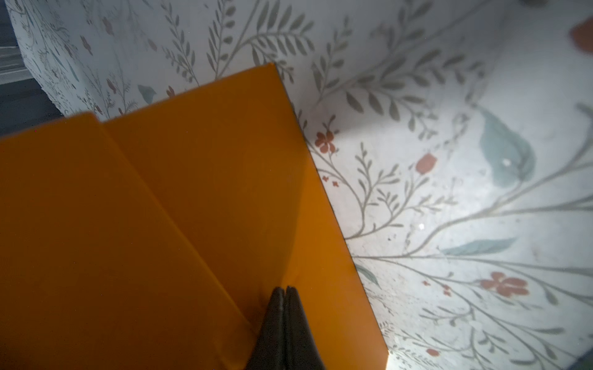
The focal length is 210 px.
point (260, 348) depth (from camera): 0.065 m
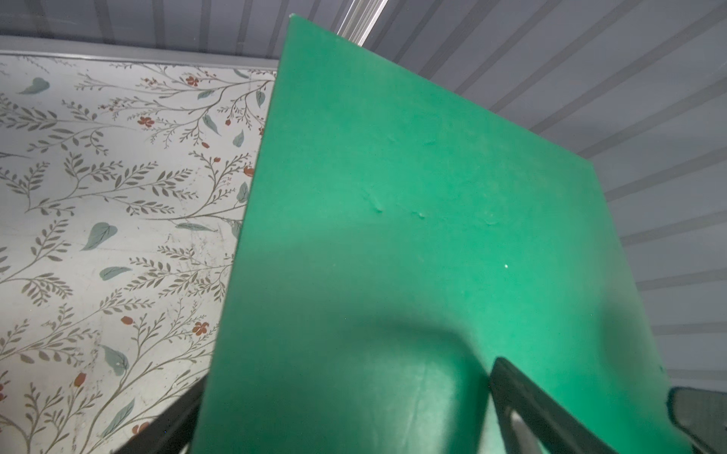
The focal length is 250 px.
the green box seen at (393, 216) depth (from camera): 0.106 m
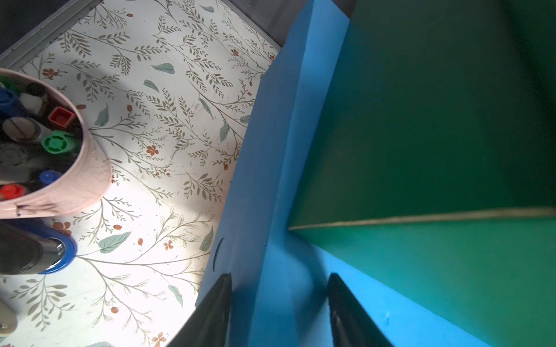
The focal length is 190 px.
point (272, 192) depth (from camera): 0.100 m
